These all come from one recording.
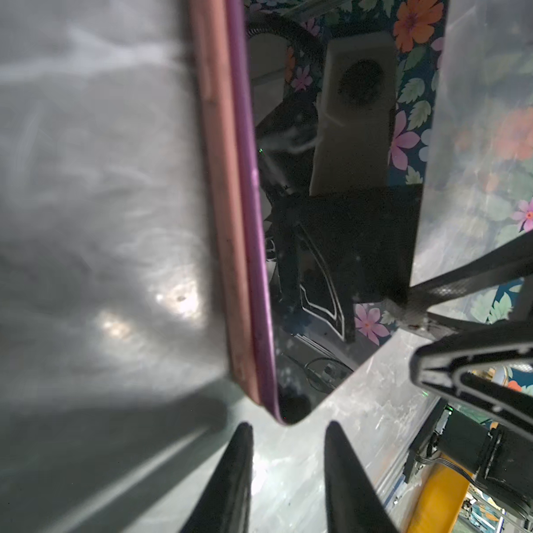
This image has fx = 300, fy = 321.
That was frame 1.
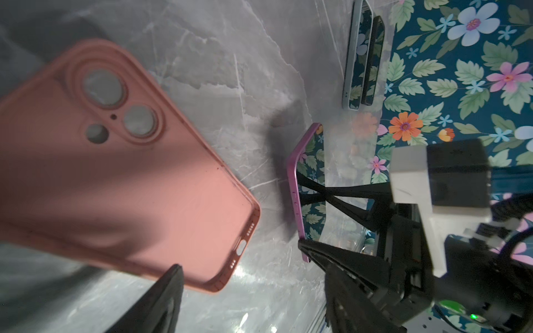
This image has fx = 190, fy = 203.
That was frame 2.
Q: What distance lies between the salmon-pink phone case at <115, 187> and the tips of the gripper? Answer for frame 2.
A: 8.0 cm.
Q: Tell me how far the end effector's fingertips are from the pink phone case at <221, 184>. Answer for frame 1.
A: 7.6 cm.
